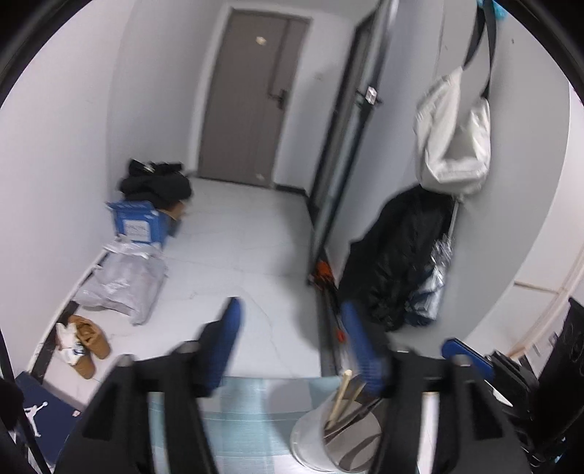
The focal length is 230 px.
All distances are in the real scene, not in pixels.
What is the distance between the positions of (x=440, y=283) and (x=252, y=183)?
7.342 ft

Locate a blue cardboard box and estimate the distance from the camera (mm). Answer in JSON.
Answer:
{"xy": [141, 224], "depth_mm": 1004}

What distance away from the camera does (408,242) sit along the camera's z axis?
44.3 centimetres

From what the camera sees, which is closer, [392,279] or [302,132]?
[392,279]

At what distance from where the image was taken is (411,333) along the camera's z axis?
0.541 meters

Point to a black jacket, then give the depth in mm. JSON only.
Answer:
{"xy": [402, 255], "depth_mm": 456}

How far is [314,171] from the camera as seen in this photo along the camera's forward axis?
2.232m

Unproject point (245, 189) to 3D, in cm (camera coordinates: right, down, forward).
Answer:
(-46.4, -62.3, 223.4)

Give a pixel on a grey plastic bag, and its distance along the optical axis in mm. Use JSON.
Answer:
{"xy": [120, 288], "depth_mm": 691}

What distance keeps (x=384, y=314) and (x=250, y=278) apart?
78.0 centimetres

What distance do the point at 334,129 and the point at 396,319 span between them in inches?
69.30

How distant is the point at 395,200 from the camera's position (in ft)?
1.779

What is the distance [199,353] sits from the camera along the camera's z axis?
0.079 meters

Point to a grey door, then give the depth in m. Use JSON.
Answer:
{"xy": [252, 98], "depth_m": 1.855}

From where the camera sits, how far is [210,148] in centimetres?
210.8

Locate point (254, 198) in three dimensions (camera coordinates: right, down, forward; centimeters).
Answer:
(-33.9, -48.5, 207.2)

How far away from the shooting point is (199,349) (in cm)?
8.1

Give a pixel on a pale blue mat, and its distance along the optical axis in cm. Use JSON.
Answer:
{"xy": [241, 430], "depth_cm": 24.4}

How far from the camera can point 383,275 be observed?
0.496 m

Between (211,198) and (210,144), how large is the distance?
0.692 m

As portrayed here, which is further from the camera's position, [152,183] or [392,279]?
[152,183]
